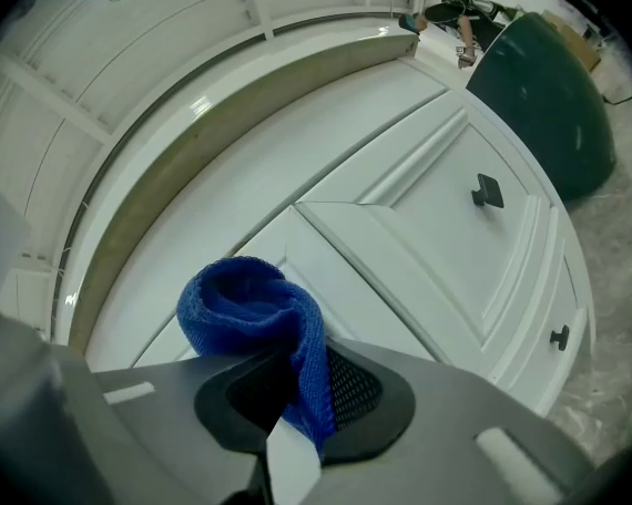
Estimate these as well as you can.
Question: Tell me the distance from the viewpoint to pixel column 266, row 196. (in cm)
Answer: 12.2 centimeters

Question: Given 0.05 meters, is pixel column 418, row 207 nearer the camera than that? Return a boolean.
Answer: False

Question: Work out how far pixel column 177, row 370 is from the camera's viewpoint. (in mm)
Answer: 51 millimeters

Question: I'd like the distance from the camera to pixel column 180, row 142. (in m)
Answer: 0.101 meters

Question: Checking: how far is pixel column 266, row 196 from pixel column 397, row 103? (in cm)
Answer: 17.3 centimeters

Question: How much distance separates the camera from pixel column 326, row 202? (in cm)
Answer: 11.7 centimeters

